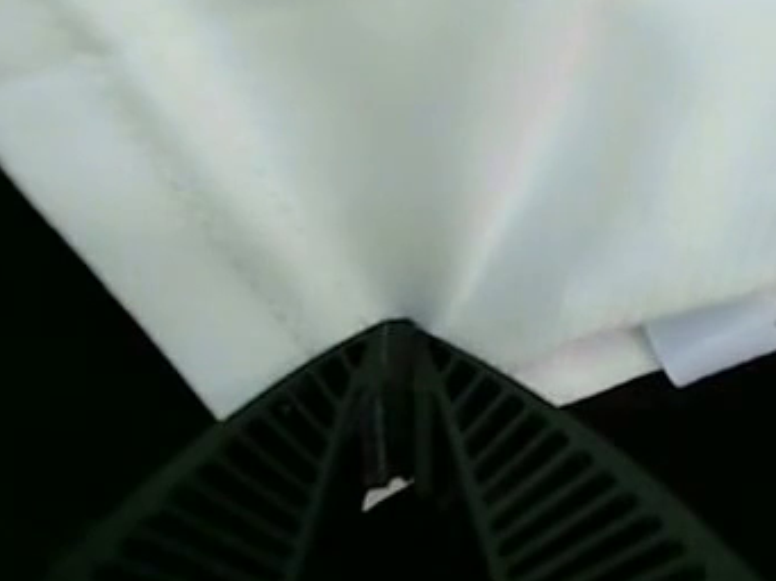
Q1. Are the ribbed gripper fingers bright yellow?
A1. No, they are dark.

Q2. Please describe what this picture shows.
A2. A dark gripper with two ribbed fingers is pinching a piece of pale cloth that has a stitched hem and a small tag at its edge, against a black background.

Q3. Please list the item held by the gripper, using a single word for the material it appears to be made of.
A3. Fabric

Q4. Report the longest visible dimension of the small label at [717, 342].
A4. about 1.9 cm

